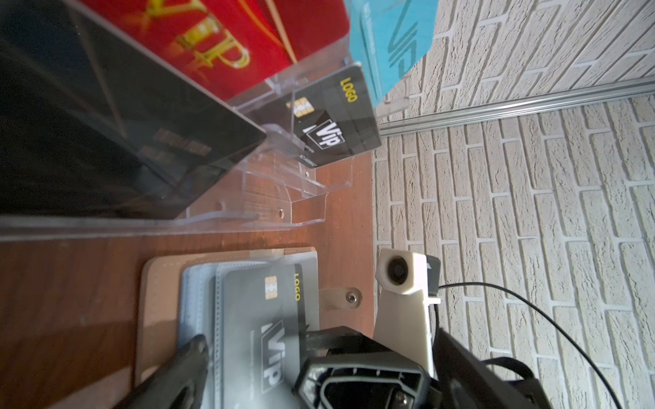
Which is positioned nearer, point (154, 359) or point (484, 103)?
point (154, 359)

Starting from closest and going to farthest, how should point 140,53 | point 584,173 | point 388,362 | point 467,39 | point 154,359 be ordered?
point 140,53 < point 154,359 < point 388,362 < point 467,39 < point 584,173

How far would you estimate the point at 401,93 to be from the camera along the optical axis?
0.640m

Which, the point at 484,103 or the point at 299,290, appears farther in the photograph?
the point at 484,103

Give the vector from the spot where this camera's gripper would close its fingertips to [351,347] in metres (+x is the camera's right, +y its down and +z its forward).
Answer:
(0.023, 0.043, 0.077)

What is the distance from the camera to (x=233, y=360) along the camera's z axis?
106 millimetres

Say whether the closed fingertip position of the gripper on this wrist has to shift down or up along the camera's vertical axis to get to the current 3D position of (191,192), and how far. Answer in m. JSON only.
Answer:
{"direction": "up", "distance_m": 0.057}

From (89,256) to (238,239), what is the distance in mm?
67

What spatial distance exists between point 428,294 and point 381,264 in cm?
4.1

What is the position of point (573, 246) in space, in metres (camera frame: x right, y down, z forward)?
(0.634, 0.079, 0.576)

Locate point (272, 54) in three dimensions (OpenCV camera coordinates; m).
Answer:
(-0.014, -0.044, 0.068)

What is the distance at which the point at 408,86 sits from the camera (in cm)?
63.2

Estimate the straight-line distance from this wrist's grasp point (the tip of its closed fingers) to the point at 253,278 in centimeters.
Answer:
5.0

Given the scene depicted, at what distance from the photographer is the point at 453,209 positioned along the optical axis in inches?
27.10

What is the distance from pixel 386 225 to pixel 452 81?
417 mm

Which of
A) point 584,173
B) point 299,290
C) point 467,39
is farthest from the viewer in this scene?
point 584,173

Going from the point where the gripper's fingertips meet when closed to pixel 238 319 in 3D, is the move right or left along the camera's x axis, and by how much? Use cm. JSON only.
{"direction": "left", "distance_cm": 3.9}

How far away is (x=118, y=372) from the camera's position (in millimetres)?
74

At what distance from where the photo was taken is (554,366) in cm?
54.5

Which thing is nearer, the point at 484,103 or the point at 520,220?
the point at 520,220

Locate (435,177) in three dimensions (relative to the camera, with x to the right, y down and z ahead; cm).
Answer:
(36.0, -10.5, 72.6)

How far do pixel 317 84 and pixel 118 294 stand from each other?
0.314ft

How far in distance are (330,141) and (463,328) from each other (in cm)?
70.2

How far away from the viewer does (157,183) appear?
6.3cm

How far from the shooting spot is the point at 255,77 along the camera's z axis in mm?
74

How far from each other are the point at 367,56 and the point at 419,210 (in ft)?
2.208

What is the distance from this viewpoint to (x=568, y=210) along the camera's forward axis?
594 millimetres
